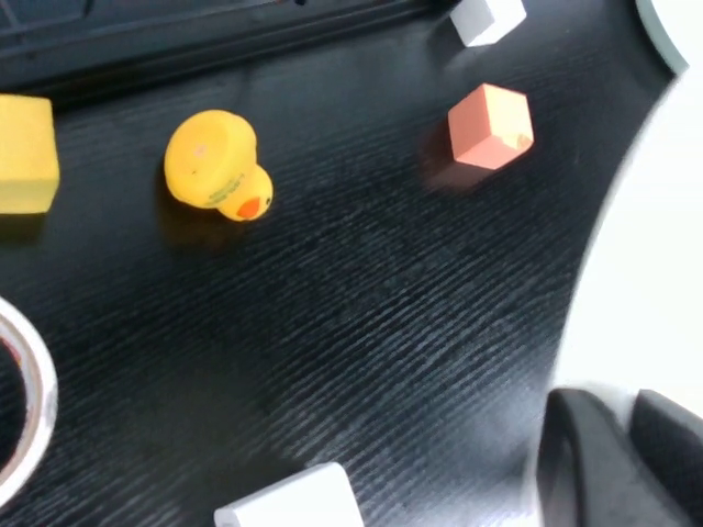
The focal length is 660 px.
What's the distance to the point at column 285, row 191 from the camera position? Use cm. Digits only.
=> 37.1
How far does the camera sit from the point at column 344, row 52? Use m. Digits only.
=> 0.434
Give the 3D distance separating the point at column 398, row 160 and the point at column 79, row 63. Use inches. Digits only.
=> 7.6
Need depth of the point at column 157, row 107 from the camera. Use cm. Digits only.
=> 34.9
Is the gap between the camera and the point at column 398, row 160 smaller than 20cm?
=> no
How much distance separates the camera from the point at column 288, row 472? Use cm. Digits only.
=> 31.5
